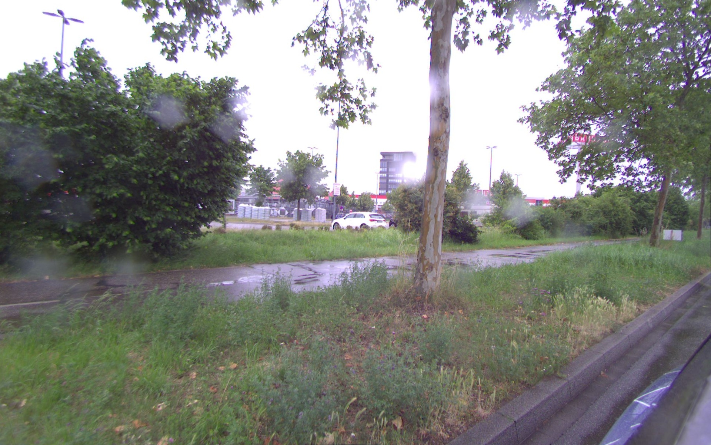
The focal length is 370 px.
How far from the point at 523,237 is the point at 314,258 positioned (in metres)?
16.6

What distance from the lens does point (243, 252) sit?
10694 millimetres

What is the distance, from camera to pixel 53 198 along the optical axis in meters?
8.09

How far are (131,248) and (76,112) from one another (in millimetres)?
2994

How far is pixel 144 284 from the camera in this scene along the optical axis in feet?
22.5

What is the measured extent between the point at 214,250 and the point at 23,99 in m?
5.01

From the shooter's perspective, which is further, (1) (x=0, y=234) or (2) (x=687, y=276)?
(2) (x=687, y=276)

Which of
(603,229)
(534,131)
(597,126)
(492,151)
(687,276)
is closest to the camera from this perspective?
(687,276)

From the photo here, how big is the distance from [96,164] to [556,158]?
1824 cm

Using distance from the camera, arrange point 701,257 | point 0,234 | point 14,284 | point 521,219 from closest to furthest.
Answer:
point 14,284, point 0,234, point 701,257, point 521,219

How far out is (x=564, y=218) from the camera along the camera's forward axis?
91.4 feet

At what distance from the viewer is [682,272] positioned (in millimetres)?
9162

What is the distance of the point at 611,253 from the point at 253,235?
12.8 meters

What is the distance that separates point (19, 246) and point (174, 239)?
3277 mm

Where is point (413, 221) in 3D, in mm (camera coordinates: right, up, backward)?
(3061, -142, -17934)

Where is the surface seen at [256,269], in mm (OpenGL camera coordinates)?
(-2300, -1185, -8947)

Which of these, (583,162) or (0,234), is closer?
(0,234)

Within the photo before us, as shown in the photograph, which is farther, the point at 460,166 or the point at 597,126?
the point at 460,166

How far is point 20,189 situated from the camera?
7.27m

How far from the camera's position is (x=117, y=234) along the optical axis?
8010 millimetres

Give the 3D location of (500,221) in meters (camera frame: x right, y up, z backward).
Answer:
(9.66, -0.23, -23.78)

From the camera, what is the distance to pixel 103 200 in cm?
865

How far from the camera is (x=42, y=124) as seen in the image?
22.8ft
